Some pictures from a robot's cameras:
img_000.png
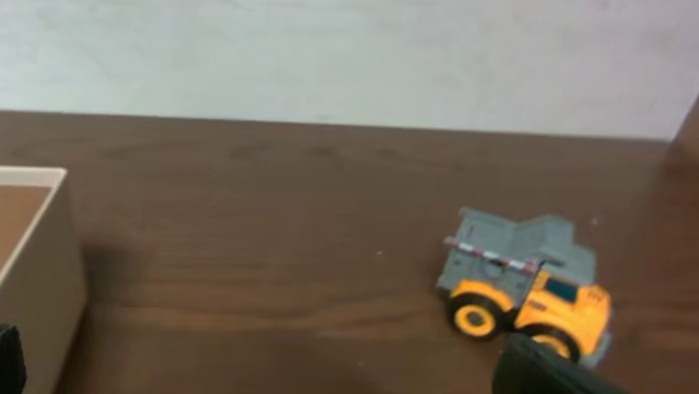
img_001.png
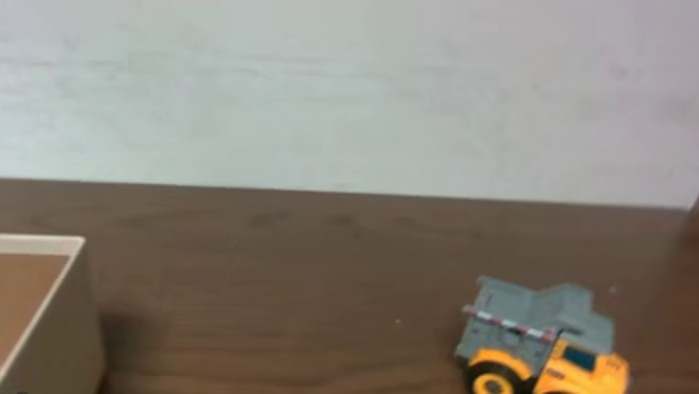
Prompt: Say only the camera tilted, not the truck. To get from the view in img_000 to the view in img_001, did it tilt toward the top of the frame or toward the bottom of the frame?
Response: toward the top of the frame

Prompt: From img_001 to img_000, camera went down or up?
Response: down

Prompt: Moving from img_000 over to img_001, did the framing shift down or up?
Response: up

